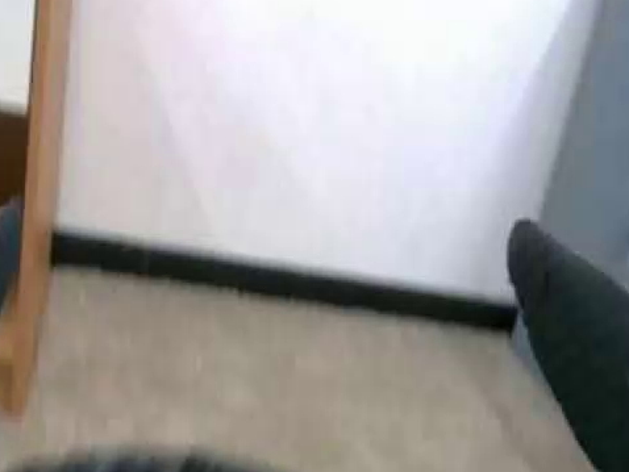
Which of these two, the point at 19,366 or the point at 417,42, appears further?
the point at 417,42

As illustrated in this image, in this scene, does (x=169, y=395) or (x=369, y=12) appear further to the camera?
(x=369, y=12)

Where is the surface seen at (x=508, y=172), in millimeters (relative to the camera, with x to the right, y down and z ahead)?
(322, -81, 1152)

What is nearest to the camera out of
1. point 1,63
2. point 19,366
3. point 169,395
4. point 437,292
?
point 1,63

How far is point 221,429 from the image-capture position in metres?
0.768

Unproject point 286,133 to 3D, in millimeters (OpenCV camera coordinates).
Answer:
(-47, -122, 1023)

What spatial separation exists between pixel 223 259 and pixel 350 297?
9.07 inches

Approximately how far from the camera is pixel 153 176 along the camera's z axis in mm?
984

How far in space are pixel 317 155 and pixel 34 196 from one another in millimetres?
513

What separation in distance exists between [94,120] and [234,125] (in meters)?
0.216

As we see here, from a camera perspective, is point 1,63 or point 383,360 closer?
point 1,63

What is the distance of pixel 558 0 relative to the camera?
107.8 cm

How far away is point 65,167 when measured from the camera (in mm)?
942

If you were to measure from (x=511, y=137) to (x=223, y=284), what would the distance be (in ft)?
1.685

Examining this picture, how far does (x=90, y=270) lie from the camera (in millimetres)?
968

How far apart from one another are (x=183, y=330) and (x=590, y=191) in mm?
654

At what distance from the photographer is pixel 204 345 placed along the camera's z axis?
2.949ft

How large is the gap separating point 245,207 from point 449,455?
41.4cm

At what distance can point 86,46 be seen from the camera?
0.903 meters

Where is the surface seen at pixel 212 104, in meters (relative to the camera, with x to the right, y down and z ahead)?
(-0.158, -0.152, 0.978)

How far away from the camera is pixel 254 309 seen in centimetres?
102.3

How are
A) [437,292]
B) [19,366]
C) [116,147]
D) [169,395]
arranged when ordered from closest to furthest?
[19,366] → [169,395] → [116,147] → [437,292]

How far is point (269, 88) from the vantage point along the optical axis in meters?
0.994
